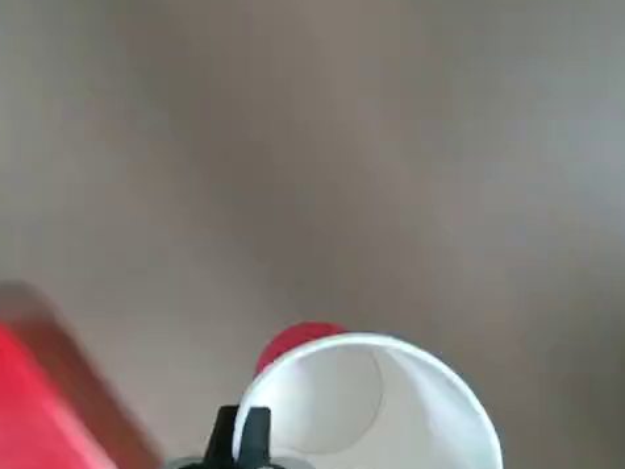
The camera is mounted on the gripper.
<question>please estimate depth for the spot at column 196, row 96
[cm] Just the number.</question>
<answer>35.1</answer>
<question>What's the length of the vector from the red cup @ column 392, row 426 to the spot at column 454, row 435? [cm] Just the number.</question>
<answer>3.4</answer>
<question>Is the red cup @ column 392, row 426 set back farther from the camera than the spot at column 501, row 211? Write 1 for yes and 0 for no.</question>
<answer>0</answer>
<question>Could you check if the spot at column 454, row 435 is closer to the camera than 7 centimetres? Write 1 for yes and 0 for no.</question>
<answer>0</answer>
